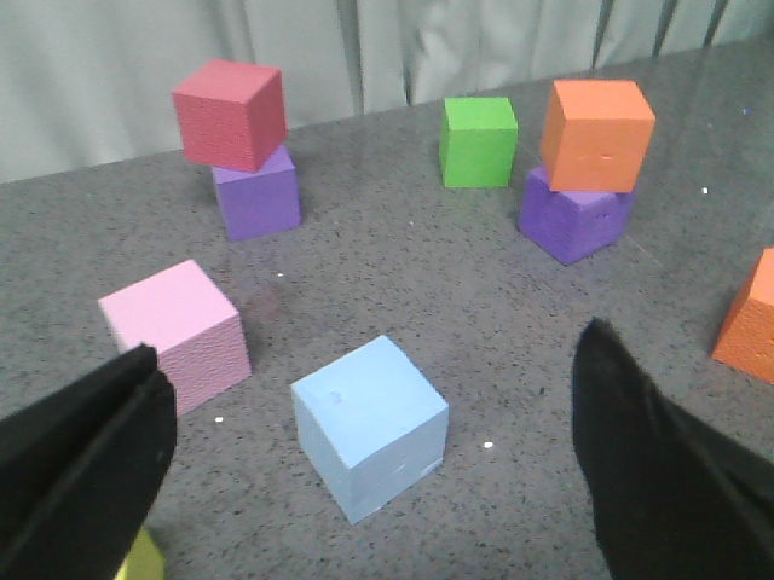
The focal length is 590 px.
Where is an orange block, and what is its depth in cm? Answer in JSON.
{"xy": [600, 121], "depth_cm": 40.2}
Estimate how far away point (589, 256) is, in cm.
47.7
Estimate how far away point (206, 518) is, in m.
0.319
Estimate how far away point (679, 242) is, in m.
0.491
